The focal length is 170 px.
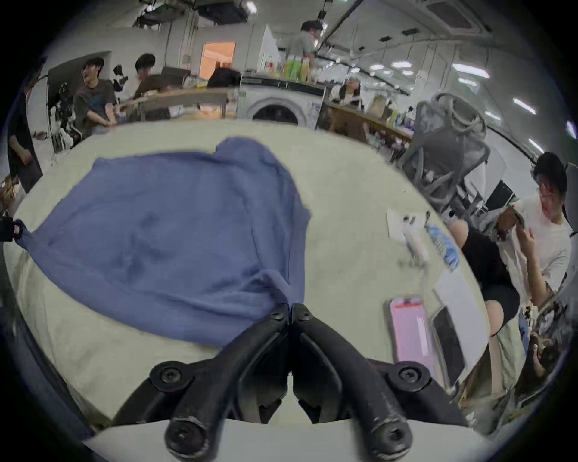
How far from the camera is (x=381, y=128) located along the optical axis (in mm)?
1023

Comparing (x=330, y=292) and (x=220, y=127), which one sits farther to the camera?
(x=220, y=127)

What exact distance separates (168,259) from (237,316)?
0.11 metres

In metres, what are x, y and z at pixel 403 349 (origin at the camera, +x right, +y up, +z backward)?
(0.148, -0.154, -0.154)

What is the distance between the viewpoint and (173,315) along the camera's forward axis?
138 millimetres

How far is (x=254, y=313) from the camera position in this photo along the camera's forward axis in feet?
0.53

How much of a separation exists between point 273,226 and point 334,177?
0.872 feet

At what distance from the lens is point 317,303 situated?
19.4cm

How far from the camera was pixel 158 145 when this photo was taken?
0.41 meters

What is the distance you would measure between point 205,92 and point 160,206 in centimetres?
101.1

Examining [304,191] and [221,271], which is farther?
[304,191]

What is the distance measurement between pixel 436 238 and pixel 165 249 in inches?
23.06

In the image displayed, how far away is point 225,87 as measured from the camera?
0.81m

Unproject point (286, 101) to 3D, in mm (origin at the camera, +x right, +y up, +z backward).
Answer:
(-16, 889, -954)

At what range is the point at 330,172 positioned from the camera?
44.4 cm

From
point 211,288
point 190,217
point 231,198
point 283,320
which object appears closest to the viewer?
point 283,320

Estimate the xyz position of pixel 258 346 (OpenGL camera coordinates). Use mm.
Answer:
(-14, -53, -66)

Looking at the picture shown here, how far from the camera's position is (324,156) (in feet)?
1.73

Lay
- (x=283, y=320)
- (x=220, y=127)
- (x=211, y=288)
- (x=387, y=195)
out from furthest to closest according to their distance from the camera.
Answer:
(x=220, y=127) → (x=387, y=195) → (x=211, y=288) → (x=283, y=320)

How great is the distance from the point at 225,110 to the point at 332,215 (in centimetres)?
126.3

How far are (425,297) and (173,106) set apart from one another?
1.63 metres

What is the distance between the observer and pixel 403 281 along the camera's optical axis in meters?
0.24

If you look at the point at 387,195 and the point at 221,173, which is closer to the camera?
the point at 221,173
